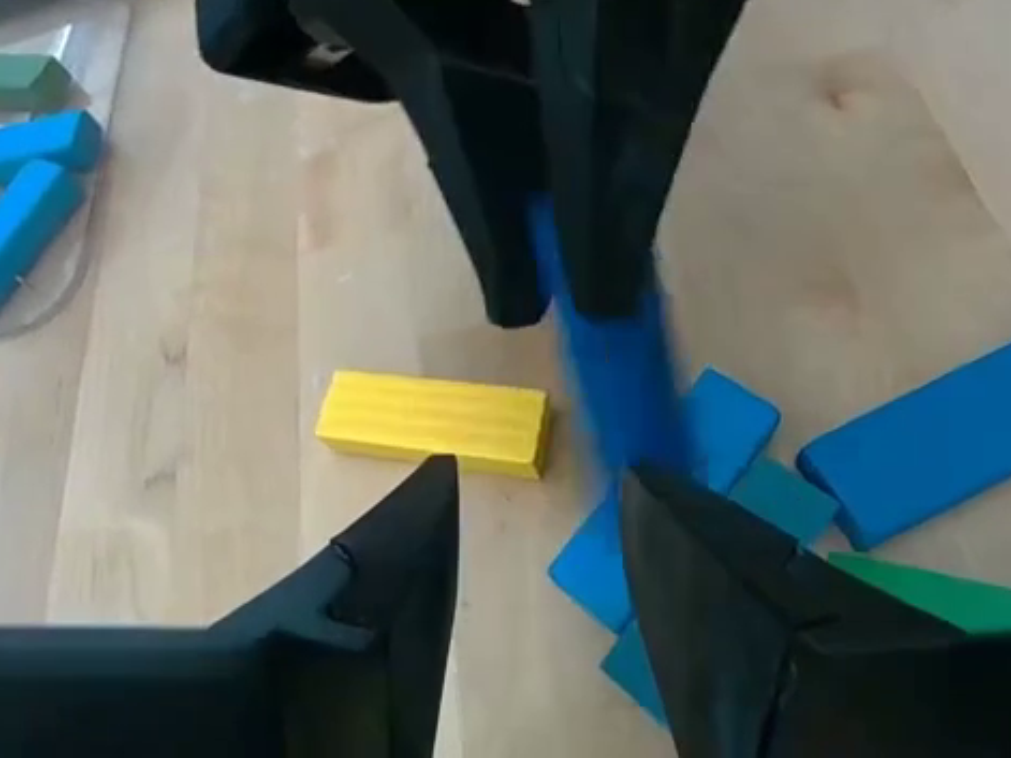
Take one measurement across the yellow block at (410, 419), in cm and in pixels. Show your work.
Real size ≈ 7.4 cm
Endpoints: (320, 410), (549, 435)
Size in the image = √((549 − 320)² + (435 − 410)²) = 230 px
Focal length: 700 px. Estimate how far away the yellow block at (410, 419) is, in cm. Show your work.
Distance from the camera = focal length × real size / size in the image = 700 × 7.4 / 230 = 22.5 cm
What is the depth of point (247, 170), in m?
0.305
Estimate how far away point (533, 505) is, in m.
0.210
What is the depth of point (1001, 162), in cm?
22.3
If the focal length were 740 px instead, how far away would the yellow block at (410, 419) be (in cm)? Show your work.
Distance from the camera = focal length × real size / size in the image = 740 × 7.4 / 230 = 23.8 cm
